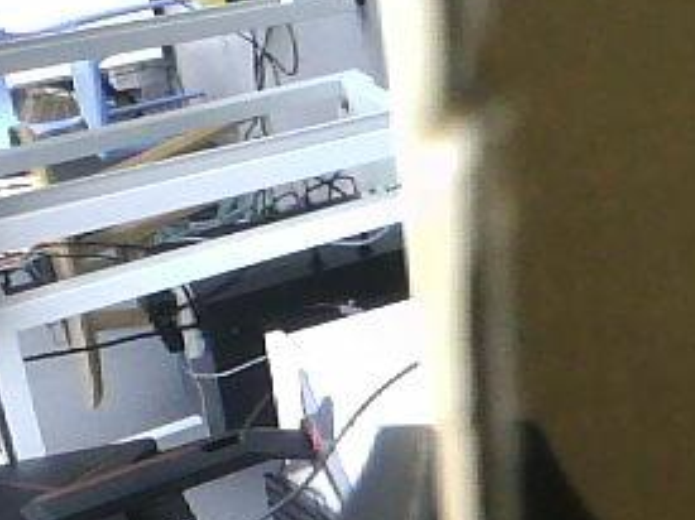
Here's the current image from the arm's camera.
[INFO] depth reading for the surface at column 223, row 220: 229 cm.
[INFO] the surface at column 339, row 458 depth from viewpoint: 164 cm.
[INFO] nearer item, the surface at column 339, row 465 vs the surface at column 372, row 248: The surface at column 339, row 465.
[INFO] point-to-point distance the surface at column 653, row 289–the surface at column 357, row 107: 254 cm.
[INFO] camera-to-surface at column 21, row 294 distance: 196 cm.
